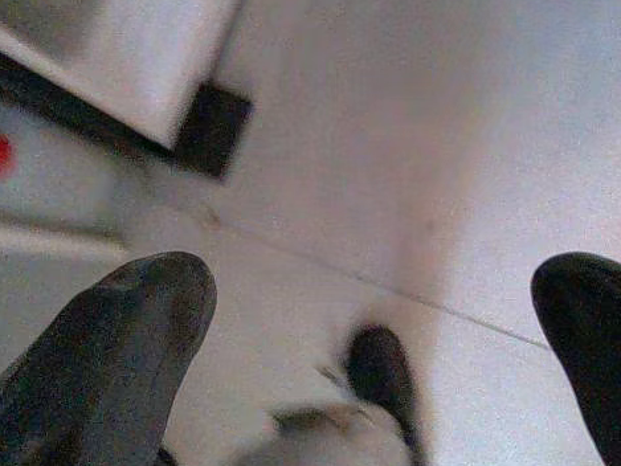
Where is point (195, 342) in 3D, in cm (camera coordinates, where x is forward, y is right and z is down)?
(10.2, -2.1, 2.0)

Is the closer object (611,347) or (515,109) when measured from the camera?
(611,347)

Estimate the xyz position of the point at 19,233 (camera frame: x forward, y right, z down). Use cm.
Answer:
(50.2, -26.4, 0.0)

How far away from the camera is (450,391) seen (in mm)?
599

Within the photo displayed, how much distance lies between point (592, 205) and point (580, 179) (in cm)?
3.3

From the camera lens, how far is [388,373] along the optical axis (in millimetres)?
598

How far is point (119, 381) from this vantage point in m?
0.068

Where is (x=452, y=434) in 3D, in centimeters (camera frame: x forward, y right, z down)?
(59.6, 16.0, 22.7)

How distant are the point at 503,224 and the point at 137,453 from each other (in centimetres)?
57.9

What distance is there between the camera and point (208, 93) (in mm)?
636

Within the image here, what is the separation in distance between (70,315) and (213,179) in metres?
0.611

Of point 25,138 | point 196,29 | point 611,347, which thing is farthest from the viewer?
point 196,29

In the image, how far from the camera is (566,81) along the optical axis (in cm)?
59.2

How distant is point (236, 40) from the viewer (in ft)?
2.190

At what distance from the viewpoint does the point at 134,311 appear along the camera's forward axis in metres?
0.075

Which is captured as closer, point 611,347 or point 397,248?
point 611,347

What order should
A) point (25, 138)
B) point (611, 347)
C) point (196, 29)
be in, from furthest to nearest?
point (196, 29) → point (25, 138) → point (611, 347)

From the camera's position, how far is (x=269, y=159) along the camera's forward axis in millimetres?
659

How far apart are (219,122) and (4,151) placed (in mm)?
234

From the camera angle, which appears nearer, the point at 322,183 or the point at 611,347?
the point at 611,347

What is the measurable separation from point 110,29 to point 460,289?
0.487m

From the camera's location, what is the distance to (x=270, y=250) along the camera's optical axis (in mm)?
656

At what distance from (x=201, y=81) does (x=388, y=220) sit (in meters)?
0.272
